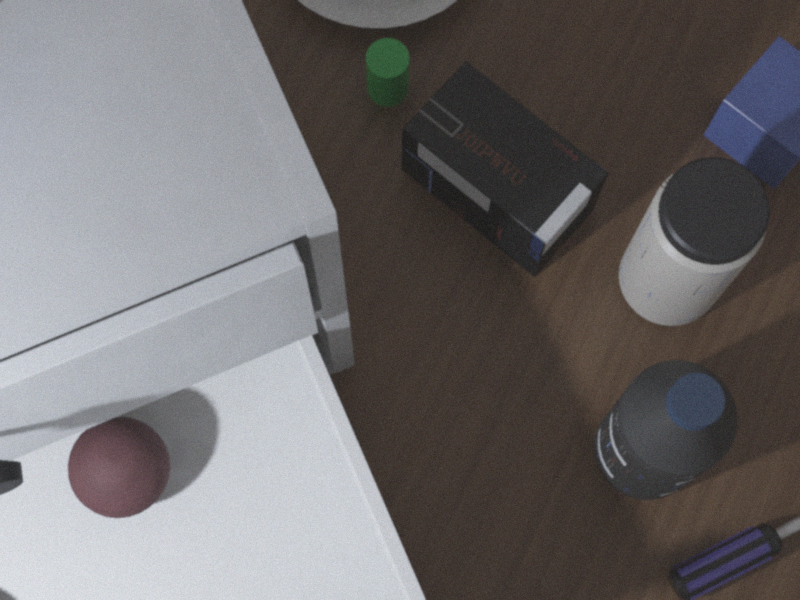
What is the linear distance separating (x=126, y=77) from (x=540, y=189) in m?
0.325

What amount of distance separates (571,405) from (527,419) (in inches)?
1.23

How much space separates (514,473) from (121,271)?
37.5 centimetres

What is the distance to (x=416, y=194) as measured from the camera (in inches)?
38.06

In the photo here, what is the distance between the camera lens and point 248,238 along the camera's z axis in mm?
629

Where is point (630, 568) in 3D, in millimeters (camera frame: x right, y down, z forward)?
(149, 174, 898)

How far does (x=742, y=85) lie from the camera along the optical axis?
92.2cm

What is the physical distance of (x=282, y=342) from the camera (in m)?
0.757

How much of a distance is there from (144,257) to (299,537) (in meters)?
0.315

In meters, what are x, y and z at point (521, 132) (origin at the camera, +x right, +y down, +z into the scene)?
(0.079, -0.109, 0.899)

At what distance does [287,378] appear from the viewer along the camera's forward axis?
91.3 centimetres

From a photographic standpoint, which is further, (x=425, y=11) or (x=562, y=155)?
(x=425, y=11)

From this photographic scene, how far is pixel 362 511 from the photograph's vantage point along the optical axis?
890 millimetres

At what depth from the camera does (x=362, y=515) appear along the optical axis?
2.918 feet

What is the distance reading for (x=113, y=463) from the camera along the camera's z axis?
2.738 ft

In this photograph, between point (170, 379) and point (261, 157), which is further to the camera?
point (170, 379)

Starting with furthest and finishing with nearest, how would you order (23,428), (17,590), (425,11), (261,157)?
(425,11) > (17,590) > (23,428) > (261,157)
